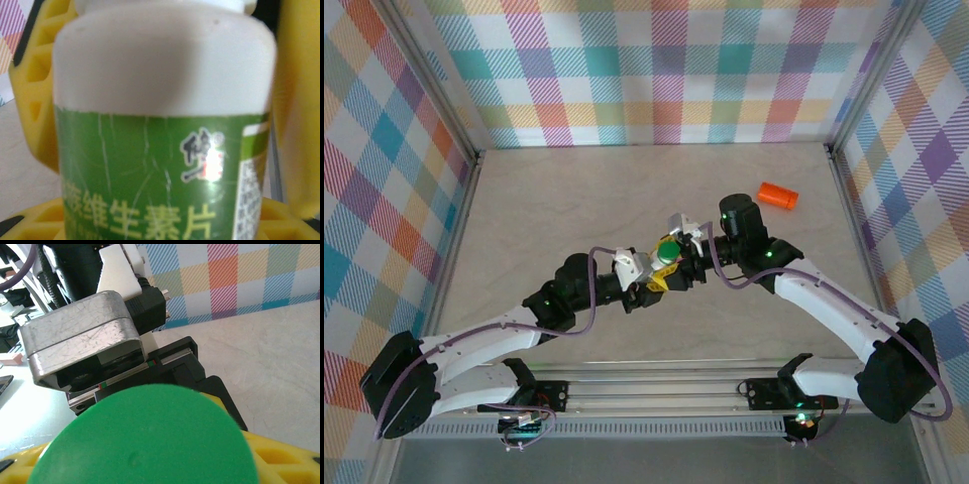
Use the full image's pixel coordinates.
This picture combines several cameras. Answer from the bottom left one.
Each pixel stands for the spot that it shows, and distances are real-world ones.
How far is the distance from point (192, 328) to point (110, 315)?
589 millimetres

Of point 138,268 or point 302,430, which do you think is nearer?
point 138,268

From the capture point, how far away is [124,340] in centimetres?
7.1

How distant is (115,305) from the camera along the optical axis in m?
0.073

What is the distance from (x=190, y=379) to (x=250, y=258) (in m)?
0.614

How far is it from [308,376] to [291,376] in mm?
32

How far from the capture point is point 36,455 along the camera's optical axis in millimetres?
66

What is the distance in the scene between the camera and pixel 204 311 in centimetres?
70.6

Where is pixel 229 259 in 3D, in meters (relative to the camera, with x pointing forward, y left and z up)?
(0.591, -0.219, 0.318)

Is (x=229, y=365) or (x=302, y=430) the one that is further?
(x=229, y=365)

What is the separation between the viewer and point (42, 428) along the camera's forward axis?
46.9 cm

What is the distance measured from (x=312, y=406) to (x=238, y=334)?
10.50 inches

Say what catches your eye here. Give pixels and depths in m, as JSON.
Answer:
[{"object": "cap", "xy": [145, 439], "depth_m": 0.048}]

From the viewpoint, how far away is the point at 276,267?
1.978ft

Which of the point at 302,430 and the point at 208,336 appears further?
the point at 208,336

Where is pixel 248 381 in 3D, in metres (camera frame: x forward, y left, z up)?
(0.430, -0.200, -0.036)

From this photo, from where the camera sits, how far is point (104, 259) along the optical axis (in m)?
0.090

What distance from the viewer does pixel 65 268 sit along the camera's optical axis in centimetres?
13.2
